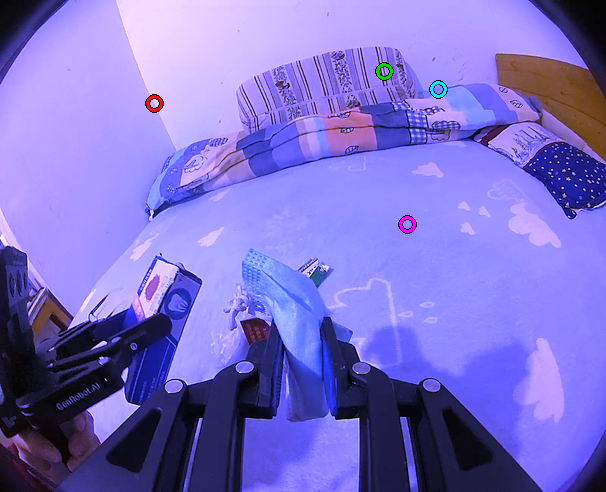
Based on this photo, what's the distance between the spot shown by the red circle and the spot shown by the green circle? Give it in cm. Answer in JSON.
{"estimate_cm": 126.3}
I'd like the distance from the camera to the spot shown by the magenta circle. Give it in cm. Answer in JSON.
{"estimate_cm": 37.1}
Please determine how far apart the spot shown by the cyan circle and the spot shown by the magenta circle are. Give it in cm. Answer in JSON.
{"estimate_cm": 83.5}
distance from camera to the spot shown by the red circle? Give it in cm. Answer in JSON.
{"estimate_cm": 95.8}
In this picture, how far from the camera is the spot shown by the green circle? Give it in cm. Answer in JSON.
{"estimate_cm": 65.0}
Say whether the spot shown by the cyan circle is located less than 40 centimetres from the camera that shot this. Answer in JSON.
{"estimate": false}
